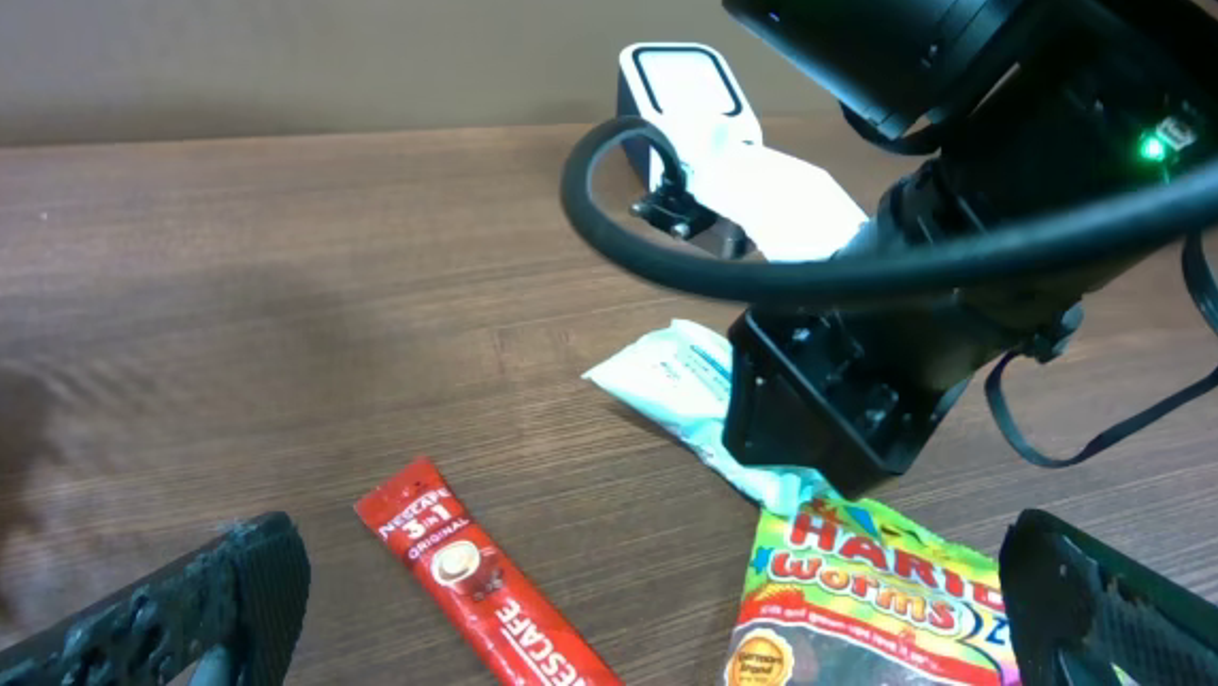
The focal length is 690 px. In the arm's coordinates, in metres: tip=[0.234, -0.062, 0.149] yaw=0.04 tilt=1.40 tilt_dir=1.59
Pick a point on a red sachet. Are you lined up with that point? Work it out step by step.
Red sachet: pixel (512, 623)
Spot straight below the gripper: below the image
Gap right in the image ≈ -0.036 m
Gap up in the image ≈ 0.074 m
Image right, in the arm's axes = (cos(yaw), sin(yaw)) = (cos(0.04), sin(0.04)) = (0.999, 0.040)
Image up, in the arm's axes = (-sin(yaw), cos(yaw)) = (-0.040, 0.999)
Move = gap right × image right + gap up × image up = -0.036 × (0.999, 0.040) + 0.074 × (-0.040, 0.999) = (-0.039, 0.072) m
Target = tip + move = (0.234, -0.062) + (-0.039, 0.072) = (0.195, 0.010) m
Length of the move = √((-0.039)² + 0.072²) = 0.082 m
Lined up (within 0.02 m)? 0.082 ≥ 0.02, so no
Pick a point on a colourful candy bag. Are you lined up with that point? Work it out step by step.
Colourful candy bag: pixel (869, 599)
Spot straight below the gripper: below the image
Gap right in the image ≈ 0.089 m
Gap up in the image ≈ 0.078 m
Image right, in the arm's axes = (cos(yaw), sin(yaw)) = (cos(0.04), sin(0.04)) = (0.999, 0.040)
Image up, in the arm's axes = (-sin(yaw), cos(yaw)) = (-0.040, 0.999)
Move = gap right × image right + gap up × image up = 0.089 × (0.999, 0.040) + 0.078 × (-0.040, 0.999) = (0.086, 0.081) m
Target = tip + move = (0.234, -0.062) + (0.086, 0.081) = (0.320, 0.019) m
Length of the move = √(0.086² + 0.081²) = 0.118 m
Lined up (within 0.02 m)? 0.118 ≥ 0.02, so no
